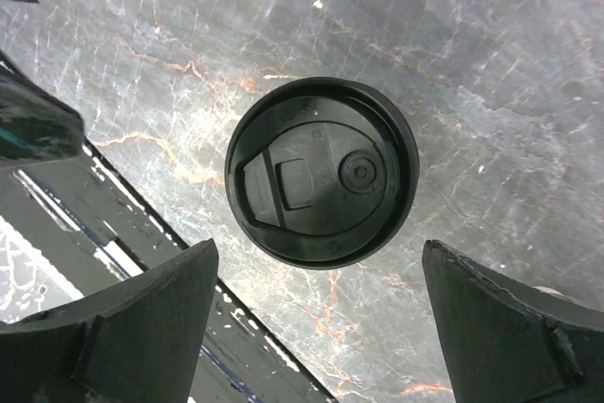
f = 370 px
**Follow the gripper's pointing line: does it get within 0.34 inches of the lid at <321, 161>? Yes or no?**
no

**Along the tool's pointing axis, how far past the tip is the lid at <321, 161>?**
Roughly 2.9 centimetres ahead of the tips.

